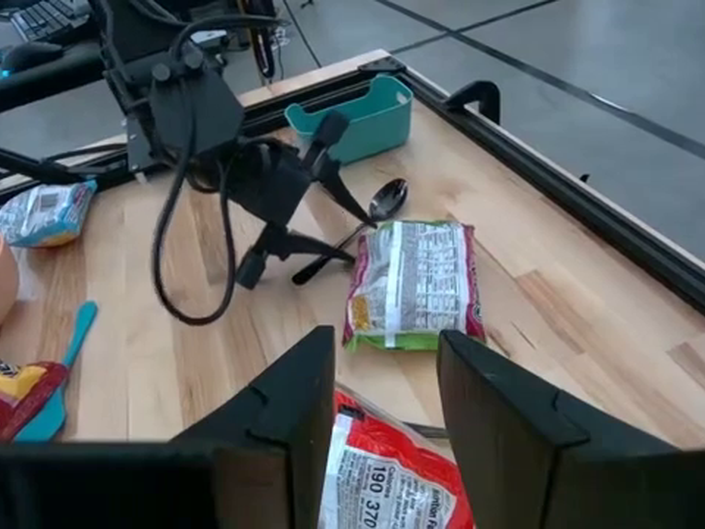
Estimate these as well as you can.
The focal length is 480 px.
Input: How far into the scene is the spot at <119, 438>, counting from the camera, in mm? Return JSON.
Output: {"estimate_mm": 375}
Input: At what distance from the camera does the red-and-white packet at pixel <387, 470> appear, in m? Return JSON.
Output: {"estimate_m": 0.204}
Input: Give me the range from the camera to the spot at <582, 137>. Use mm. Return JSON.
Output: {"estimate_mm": 2100}
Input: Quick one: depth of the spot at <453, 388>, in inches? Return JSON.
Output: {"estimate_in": 3.6}
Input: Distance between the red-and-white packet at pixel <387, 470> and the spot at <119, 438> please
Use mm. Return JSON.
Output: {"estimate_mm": 269}
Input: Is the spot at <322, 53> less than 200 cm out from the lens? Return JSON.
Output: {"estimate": false}
